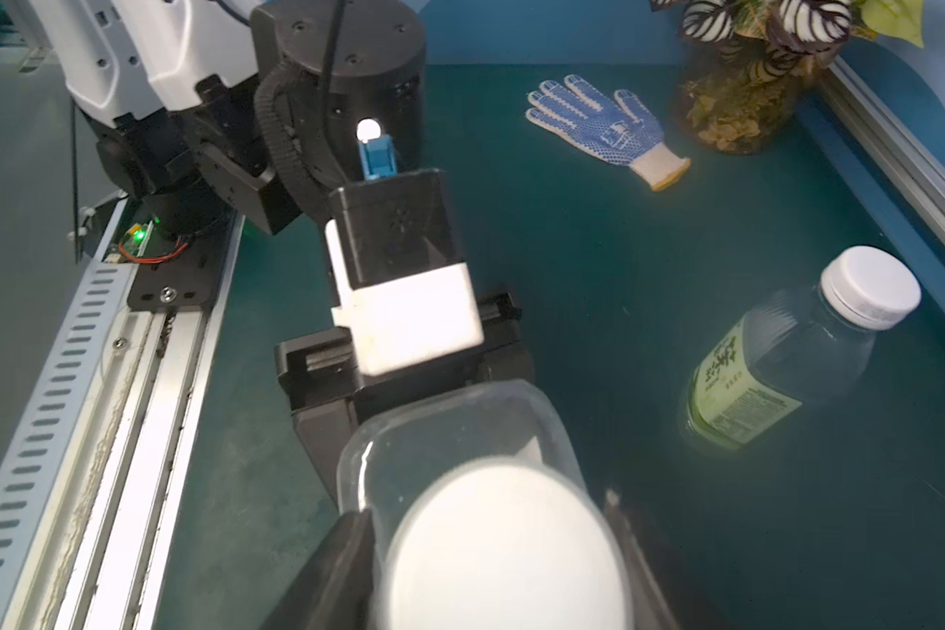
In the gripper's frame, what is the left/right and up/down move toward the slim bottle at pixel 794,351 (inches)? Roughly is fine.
7 to the right, 3 down
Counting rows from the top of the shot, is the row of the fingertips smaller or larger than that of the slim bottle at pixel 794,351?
larger
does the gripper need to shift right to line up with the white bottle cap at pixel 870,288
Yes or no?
yes
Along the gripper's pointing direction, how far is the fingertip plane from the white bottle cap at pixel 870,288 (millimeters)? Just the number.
163
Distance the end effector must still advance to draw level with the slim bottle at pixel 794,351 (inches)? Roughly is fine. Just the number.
7
